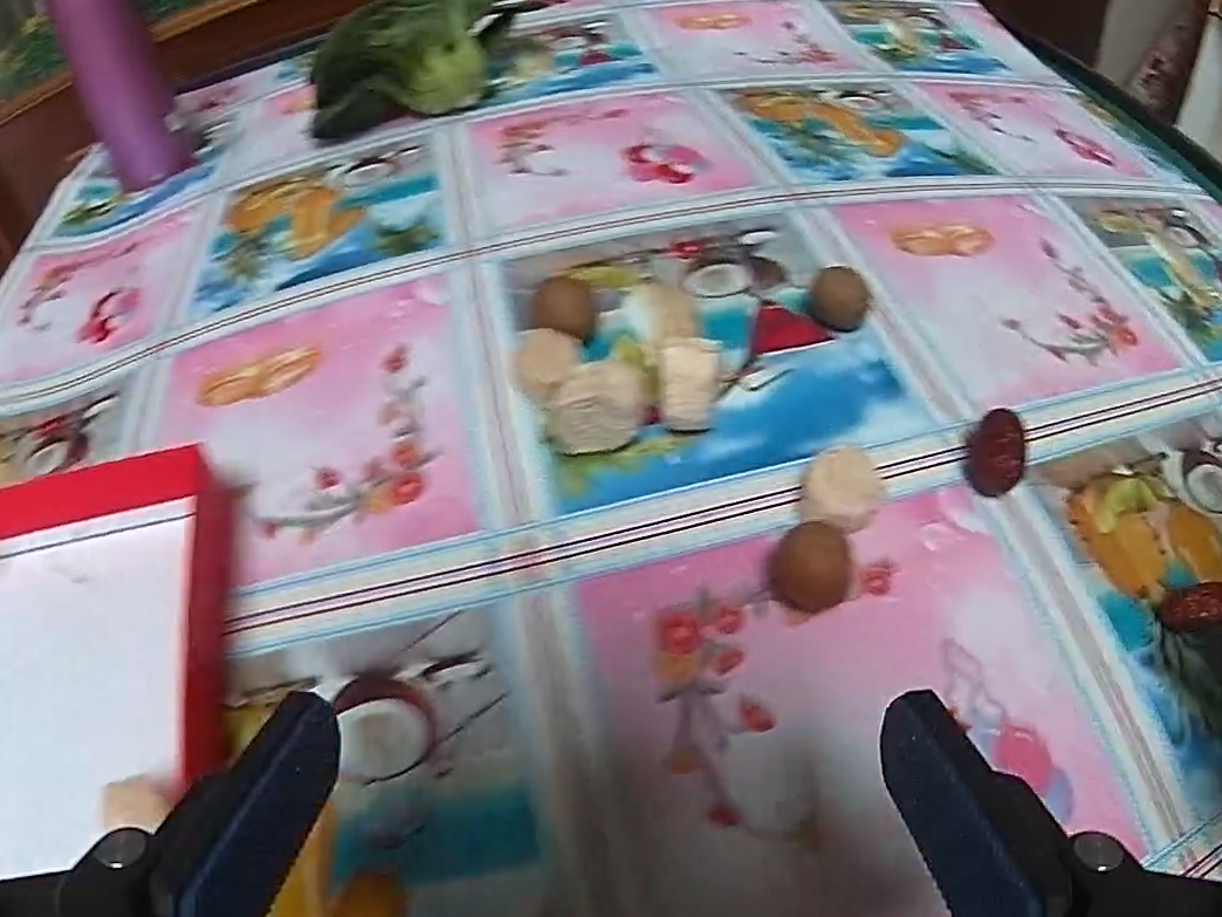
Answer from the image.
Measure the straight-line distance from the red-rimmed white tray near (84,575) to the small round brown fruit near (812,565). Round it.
Roughly 0.23 metres.

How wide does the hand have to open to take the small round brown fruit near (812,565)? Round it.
Just about 0.02 metres.

